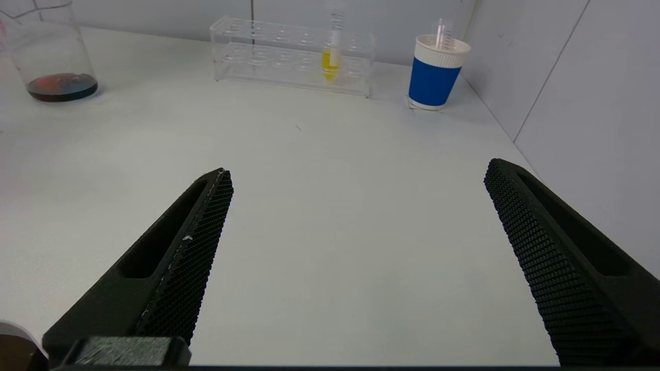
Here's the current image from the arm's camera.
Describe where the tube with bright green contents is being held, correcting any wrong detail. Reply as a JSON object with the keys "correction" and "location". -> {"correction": "The contents of the tube are yellow, not bright green.", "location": "in the clear rack at the back of the white surface"}
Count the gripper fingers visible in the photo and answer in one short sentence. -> There are two gripper fingers.
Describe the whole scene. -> Two black, textured gripper fingers reach over a mostly bare white surface. Toward the back are a clear container with dark liquid, a transparent rack holding a tube with yellow contents, and a blue and white cup with a clear tube in it. Pale walls stand behind and to the right.
checking depth order, the yellow tube at x=333, y=57 or the rack at x=289, y=52 nearer the camera? -> the yellow tube
